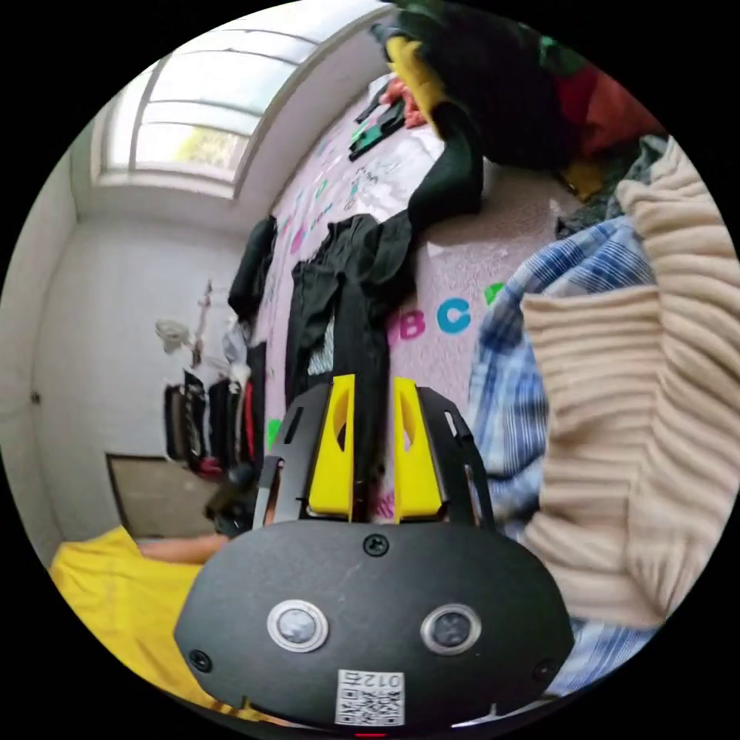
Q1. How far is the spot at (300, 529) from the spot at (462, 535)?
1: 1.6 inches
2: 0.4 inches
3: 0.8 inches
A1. 1

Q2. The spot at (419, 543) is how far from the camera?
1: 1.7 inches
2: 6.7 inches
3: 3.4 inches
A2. 1

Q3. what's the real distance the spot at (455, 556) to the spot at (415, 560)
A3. 0.4 inches

